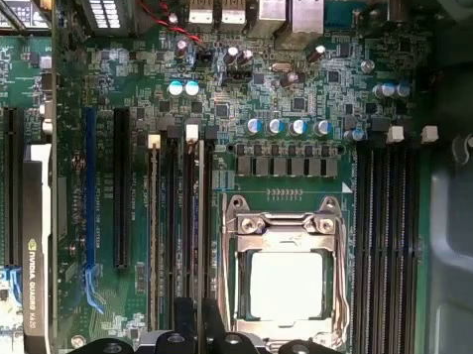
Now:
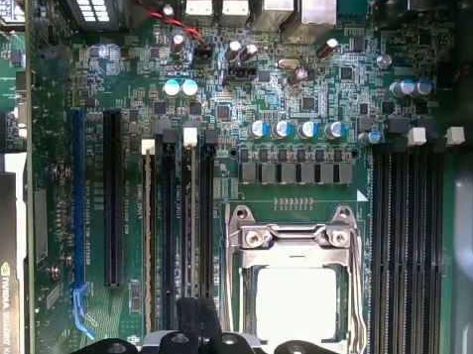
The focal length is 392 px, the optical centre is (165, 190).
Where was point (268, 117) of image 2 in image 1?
[262, 116]
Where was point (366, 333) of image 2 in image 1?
[349, 313]
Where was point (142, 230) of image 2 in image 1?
[147, 217]
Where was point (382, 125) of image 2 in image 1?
[365, 124]
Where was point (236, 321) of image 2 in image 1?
[232, 301]
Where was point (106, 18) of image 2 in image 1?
[117, 25]
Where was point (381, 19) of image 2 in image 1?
[364, 28]
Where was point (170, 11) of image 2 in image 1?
[174, 19]
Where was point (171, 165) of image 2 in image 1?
[174, 158]
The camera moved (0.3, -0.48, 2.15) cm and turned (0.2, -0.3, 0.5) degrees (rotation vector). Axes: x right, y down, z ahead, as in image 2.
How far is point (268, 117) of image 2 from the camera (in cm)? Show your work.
Match in image 1: (262, 116)
Lens distortion: small
Without the rotation = (262, 116) rotated by (-0.2, 0.3, -0.5) degrees = (263, 116)
Shift in x = 263 - 268 = -5 px, too small to triangulate
Depth ≈ 20.7 cm
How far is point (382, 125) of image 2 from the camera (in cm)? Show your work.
Match in image 1: (365, 124)
Lens distortion: small
Without the rotation = (365, 124) rotated by (-0.2, 0.3, -0.5) degrees = (367, 123)
Shift in x = 367 - 382 = -15 px
Pixels from centre = 367 - 165 = 202 px
Depth = (focal length × move right - pixels from centre × move ahead) / shift = (392 × 0.3 - 202 × 2.15) / (-15) = (117.6 - 434.3) / (-15) = -316.7 / (-15) = 21.1 cm
